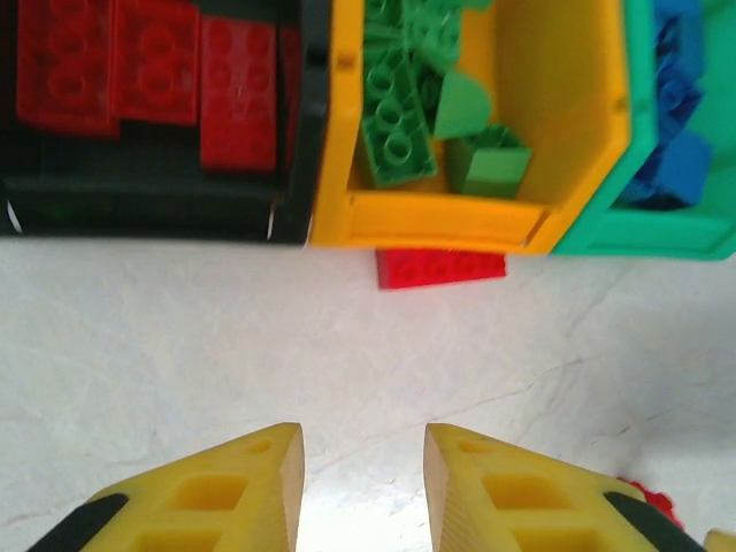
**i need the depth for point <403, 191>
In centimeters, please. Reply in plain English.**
About 22.3 cm from the camera.

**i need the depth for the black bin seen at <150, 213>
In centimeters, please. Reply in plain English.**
About 17.0 cm from the camera.

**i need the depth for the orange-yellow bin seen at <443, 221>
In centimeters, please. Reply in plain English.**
About 20.1 cm from the camera.

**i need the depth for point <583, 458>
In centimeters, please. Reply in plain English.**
About 26.3 cm from the camera.

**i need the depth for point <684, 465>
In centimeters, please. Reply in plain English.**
About 28.3 cm from the camera.

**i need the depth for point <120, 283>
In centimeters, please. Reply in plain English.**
About 19.9 cm from the camera.

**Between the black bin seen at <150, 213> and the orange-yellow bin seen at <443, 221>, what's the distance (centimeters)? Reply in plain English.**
Approximately 12.1 cm.

